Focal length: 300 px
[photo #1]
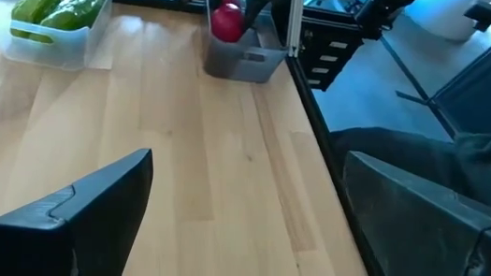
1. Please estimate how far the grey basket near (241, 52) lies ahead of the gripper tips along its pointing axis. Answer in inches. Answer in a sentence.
The gripper's remaining advance to be level with the grey basket near (241, 52) is 15.2 inches.
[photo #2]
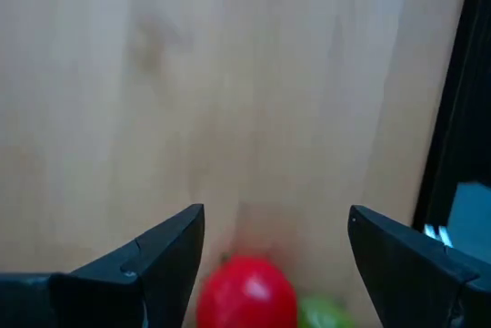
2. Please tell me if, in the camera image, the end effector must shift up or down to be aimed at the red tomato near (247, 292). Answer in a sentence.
In the camera picture, the vertical way to aim at the red tomato near (247, 292) is down.
